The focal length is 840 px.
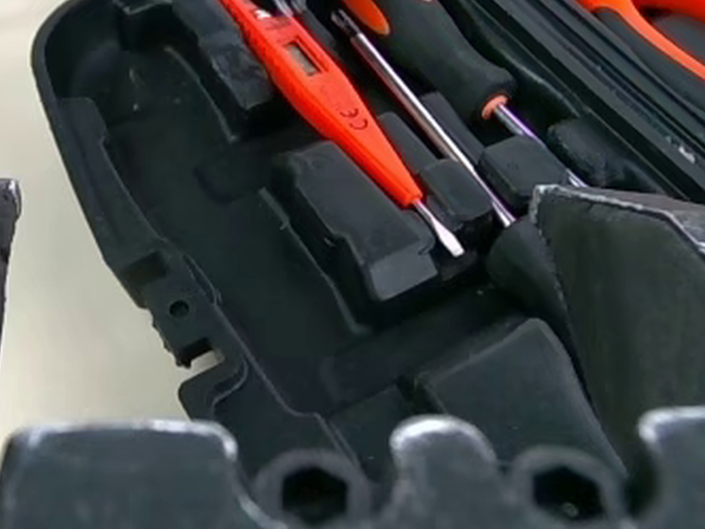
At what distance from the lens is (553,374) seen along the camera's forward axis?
20.1cm

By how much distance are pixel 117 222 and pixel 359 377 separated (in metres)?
0.072

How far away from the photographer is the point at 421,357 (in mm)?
215

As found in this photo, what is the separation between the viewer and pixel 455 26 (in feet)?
0.857

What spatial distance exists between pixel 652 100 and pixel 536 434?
4.07 inches

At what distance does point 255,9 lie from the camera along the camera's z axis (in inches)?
10.03

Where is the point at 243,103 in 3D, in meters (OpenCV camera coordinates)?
(-0.032, -0.048, 0.247)

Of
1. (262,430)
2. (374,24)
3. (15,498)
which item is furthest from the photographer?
(374,24)

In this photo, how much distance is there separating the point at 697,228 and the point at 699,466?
0.104ft

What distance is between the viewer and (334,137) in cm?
23.9

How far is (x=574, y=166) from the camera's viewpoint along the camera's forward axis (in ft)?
0.781

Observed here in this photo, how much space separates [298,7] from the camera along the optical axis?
0.825 feet

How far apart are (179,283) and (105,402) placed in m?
0.040

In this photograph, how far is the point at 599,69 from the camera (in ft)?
0.817

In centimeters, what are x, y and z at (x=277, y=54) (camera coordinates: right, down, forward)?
(-2.2, -6.2, 24.7)

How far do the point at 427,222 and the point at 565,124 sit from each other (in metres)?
0.051

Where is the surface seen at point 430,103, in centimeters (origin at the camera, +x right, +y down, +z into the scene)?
(2.3, -4.7, 24.9)

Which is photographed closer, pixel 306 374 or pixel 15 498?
pixel 15 498

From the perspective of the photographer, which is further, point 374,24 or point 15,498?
point 374,24

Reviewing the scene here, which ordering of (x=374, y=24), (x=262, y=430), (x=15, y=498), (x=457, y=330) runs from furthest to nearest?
(x=374, y=24) > (x=457, y=330) > (x=262, y=430) > (x=15, y=498)

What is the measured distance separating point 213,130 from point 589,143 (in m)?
0.107

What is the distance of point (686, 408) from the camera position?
8.0 cm
